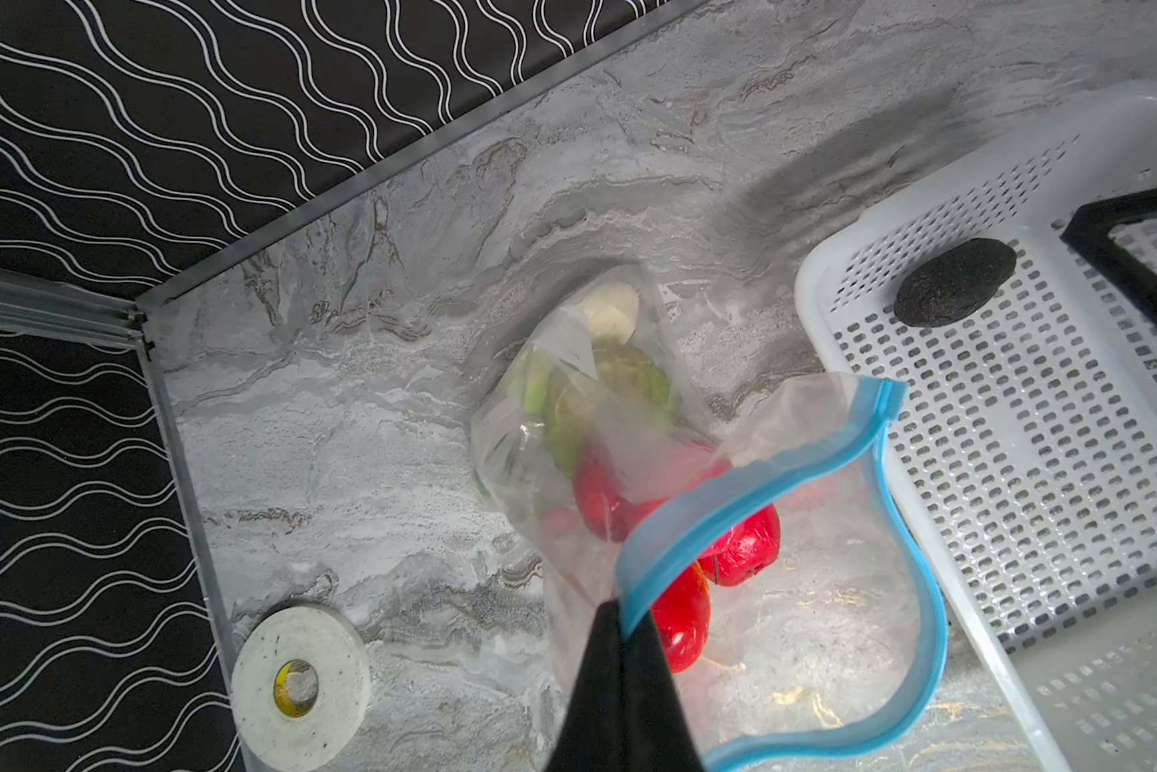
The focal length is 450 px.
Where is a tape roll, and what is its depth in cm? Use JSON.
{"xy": [300, 676], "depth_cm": 38.0}
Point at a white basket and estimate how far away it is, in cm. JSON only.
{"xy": [1091, 460], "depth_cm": 33.7}
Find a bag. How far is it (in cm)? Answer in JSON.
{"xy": [771, 598], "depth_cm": 35.4}
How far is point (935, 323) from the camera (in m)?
0.331
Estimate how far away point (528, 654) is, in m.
0.368
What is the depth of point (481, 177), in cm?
43.0
